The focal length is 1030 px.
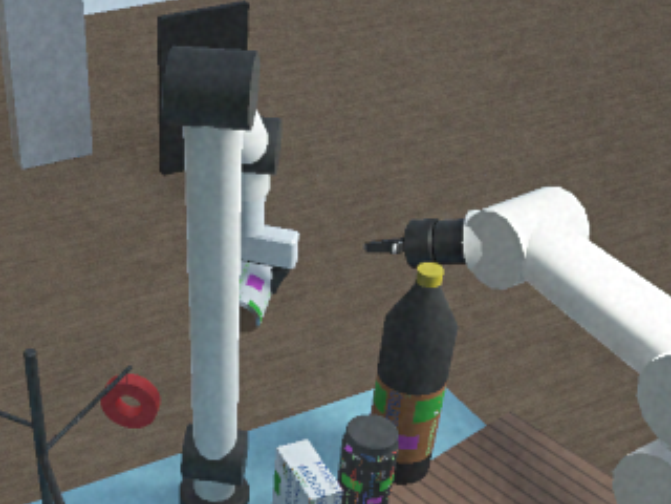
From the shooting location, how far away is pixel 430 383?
1290 mm

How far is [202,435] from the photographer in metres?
1.20

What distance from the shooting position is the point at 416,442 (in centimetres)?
133.9

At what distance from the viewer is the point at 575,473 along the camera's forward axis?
1.43 metres

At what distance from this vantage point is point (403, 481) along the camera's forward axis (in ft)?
4.51

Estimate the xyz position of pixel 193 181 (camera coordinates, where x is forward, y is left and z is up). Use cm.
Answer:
(97.2, 13.3, 6.6)

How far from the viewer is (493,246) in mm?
1405

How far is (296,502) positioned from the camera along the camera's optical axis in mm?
1161

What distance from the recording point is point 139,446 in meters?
2.73

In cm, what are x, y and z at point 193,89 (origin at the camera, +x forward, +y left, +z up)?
(90.1, 12.2, 13.9)

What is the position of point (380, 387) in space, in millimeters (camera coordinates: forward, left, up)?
(1319, -56, -172)

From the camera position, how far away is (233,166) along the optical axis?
96.9cm
